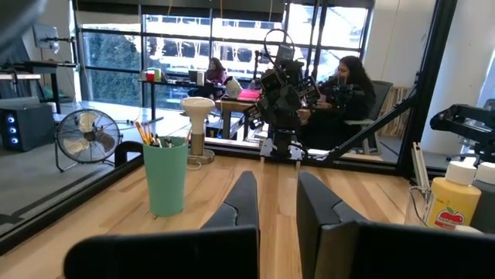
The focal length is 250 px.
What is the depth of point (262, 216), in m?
0.477
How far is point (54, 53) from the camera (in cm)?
356.4
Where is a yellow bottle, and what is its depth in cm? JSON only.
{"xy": [454, 197], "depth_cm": 30.9}
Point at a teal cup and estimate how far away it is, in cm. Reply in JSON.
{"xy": [165, 159], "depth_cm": 41.7}
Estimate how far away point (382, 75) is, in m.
3.845
